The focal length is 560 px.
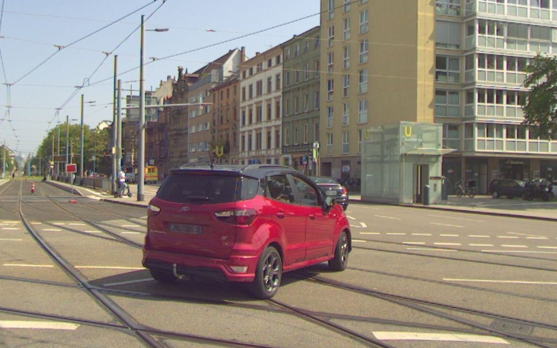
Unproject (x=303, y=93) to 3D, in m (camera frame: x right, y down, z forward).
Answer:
(2.68, -8.86, 65.58)

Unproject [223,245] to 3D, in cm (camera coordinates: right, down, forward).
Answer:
(-63, 76, 629)

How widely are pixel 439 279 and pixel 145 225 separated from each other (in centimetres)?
451

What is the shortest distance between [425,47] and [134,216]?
45.1 m

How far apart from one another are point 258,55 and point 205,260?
2823 inches

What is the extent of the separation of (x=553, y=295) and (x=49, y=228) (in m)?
11.0

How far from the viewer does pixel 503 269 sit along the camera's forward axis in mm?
9617

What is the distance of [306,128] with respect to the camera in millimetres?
64200

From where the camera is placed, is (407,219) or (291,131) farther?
(291,131)

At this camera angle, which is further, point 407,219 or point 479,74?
point 479,74

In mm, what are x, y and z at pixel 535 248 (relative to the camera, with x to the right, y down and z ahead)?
(5102, 1444, 12346)

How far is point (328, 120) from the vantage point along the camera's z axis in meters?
60.0

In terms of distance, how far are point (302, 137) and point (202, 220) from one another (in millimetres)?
59495

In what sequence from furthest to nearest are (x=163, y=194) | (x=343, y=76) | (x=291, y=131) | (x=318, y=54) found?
(x=291, y=131) > (x=318, y=54) > (x=343, y=76) > (x=163, y=194)

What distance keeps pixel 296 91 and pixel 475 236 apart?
175ft

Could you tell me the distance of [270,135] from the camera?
239ft

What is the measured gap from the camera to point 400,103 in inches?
1945

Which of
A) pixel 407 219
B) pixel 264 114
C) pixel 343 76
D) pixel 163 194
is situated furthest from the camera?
pixel 264 114

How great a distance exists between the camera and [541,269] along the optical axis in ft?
32.2

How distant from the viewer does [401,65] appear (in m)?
49.3

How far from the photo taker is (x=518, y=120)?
4279 cm

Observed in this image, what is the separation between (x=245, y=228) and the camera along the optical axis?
6699 millimetres

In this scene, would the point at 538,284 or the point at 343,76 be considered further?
the point at 343,76
